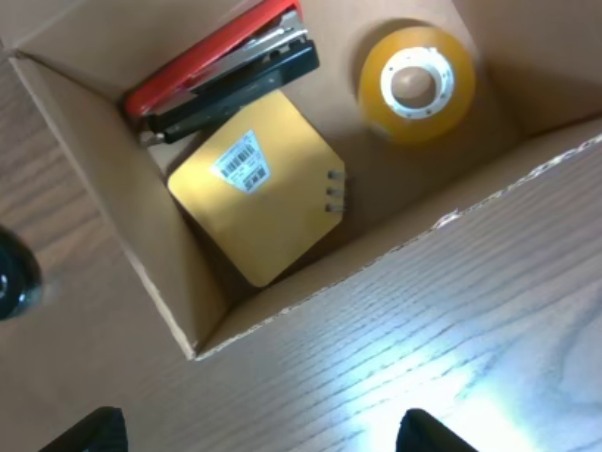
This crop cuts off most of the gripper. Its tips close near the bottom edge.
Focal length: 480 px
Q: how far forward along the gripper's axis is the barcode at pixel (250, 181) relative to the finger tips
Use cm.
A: 17.8 cm
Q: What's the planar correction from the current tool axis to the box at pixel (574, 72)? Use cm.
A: right 12.9 cm / up 5.8 cm
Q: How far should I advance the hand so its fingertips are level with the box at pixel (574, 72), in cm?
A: 13.6 cm
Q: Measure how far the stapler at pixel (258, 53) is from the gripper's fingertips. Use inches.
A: 7.9 in
